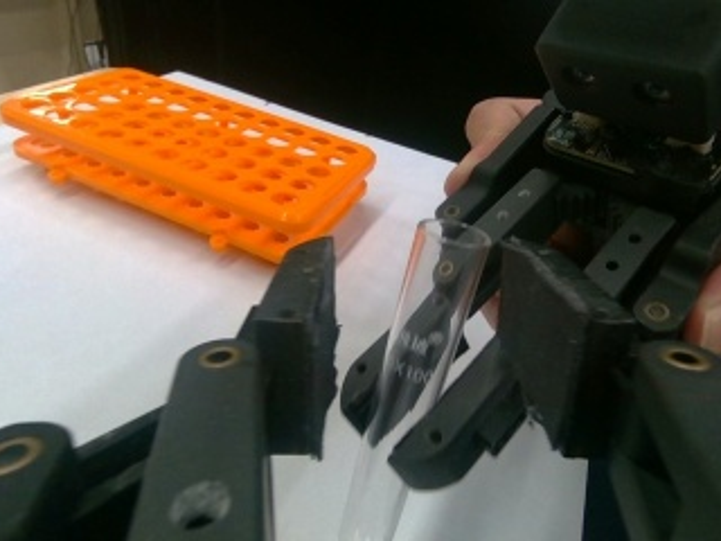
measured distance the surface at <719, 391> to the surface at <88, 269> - 31.4 centimeters.
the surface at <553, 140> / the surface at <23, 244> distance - 31.1 centimeters.
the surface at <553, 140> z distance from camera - 14.1 centimeters.
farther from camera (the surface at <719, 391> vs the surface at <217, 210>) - The surface at <217, 210>.
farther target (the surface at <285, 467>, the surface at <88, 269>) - The surface at <88, 269>.
